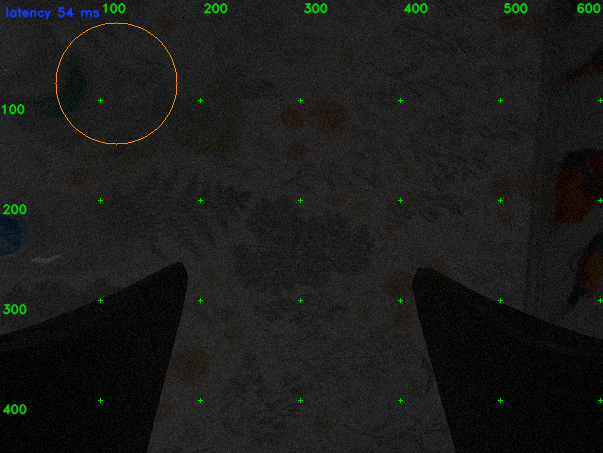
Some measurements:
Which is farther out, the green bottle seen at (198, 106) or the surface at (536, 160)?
the surface at (536, 160)

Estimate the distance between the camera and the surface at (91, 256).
34.1 centimeters

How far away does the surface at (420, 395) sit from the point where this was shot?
42.4 centimeters

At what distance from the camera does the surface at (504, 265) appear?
44.2 centimeters

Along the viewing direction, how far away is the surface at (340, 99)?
41.0 centimeters

